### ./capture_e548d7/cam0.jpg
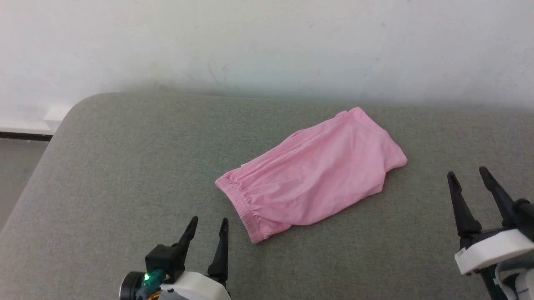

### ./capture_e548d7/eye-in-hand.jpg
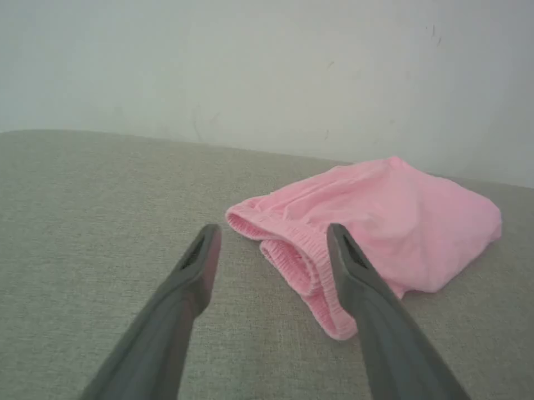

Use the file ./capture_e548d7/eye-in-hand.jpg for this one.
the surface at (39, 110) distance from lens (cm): 54
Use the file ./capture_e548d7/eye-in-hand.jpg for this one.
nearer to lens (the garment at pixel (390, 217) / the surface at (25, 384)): surface at (25, 384)
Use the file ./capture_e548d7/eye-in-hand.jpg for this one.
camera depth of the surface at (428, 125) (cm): 55
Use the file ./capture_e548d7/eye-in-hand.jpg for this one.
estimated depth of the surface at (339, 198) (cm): 27
